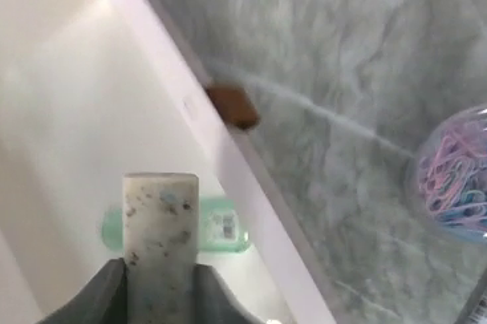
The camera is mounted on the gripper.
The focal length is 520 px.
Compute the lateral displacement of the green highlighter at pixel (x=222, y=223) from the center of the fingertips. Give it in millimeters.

Right by 26 mm

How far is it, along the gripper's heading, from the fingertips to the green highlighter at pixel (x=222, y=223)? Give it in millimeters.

100 mm

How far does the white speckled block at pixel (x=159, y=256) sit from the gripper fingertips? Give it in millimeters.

13 mm

